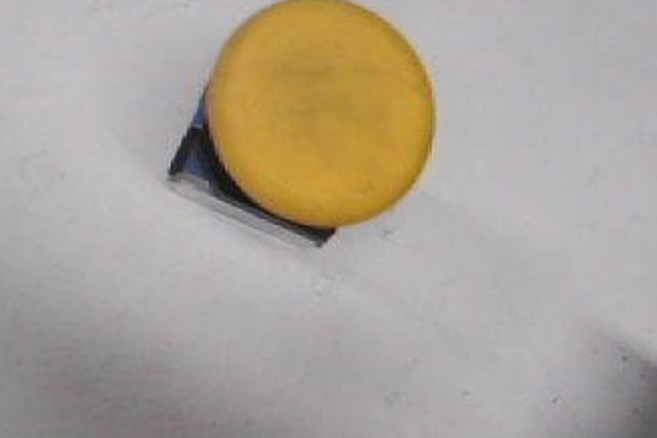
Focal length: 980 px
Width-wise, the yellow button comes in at 3.8 cm.
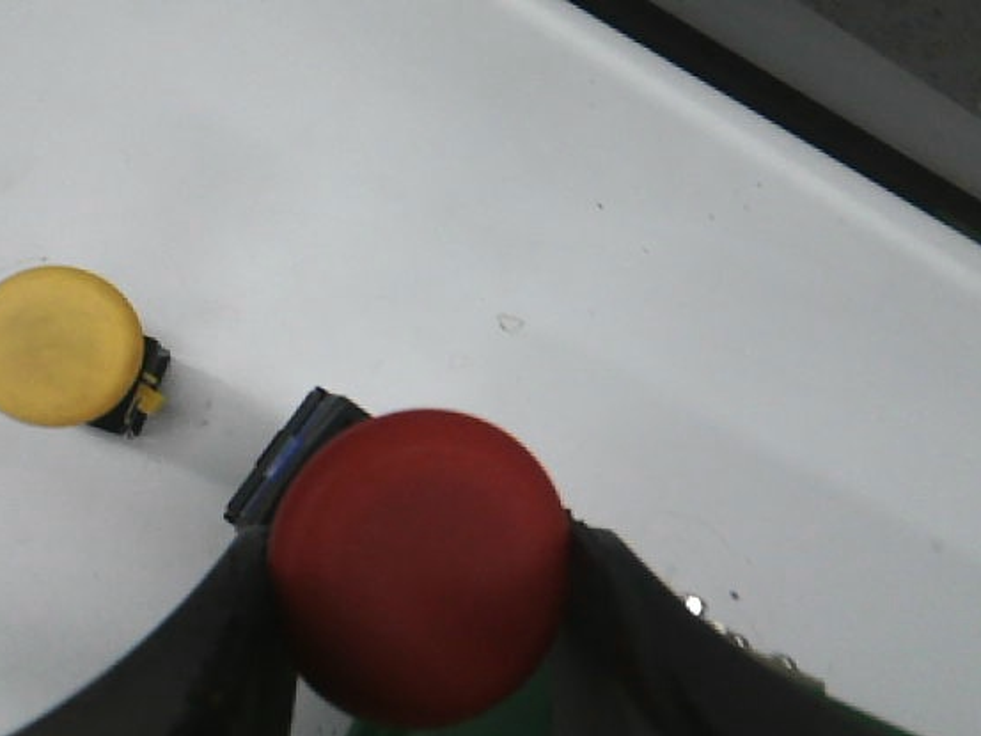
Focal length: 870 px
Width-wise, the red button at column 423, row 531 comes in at 3.8 cm.
